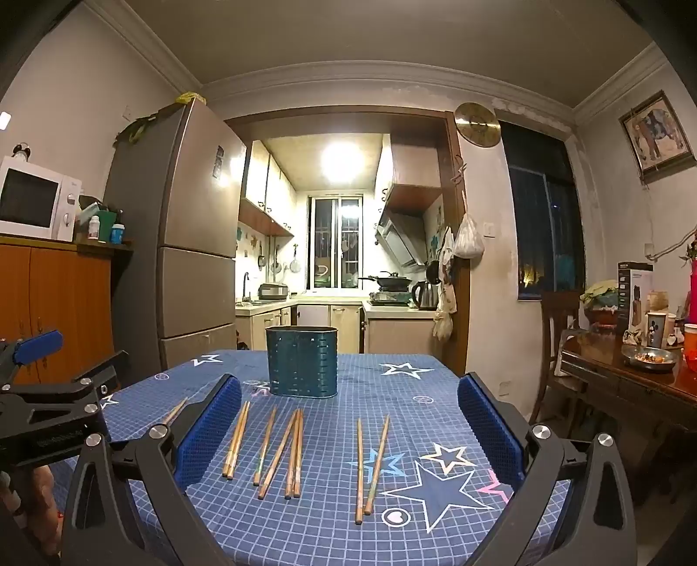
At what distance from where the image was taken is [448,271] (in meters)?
1.520

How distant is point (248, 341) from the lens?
5.838 feet

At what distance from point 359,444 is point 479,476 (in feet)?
0.561

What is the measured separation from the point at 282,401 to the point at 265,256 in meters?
3.204

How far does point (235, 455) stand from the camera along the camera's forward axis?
0.285 metres

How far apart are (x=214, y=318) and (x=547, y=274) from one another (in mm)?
2076

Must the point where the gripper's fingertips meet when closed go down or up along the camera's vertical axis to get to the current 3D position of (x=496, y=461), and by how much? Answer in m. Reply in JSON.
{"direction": "down", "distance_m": 0.021}

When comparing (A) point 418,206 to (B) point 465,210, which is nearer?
(B) point 465,210

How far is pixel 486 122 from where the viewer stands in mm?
1361

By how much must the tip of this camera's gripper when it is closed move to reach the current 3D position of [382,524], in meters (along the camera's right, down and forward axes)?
(0.032, 0.178, 0.054)

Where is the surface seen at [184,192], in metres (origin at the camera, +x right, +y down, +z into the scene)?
(-0.662, -0.424, 0.886)

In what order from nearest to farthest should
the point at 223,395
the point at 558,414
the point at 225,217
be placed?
the point at 223,395
the point at 225,217
the point at 558,414

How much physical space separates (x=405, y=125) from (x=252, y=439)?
1921mm

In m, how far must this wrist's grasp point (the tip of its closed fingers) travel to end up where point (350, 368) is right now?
0.609

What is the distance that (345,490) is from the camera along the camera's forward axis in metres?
0.240

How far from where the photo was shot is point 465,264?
4.708 ft

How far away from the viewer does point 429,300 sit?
1831 millimetres

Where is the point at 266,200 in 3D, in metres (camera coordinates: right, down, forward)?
(-0.782, -0.931, 2.393)

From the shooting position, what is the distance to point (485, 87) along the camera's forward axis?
1.345m

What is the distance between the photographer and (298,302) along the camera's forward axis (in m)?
3.135

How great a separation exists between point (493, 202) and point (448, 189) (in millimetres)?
302

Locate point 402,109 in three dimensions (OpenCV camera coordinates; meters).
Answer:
(0.356, -1.220, 1.410)

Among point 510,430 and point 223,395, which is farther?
point 223,395

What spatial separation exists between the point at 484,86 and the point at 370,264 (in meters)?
2.671

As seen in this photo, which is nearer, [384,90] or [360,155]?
[384,90]

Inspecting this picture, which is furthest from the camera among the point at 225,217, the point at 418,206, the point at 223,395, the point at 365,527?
the point at 418,206

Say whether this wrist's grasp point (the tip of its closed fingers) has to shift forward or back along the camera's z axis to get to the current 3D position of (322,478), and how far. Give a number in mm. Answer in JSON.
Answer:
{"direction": "forward", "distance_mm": 133}
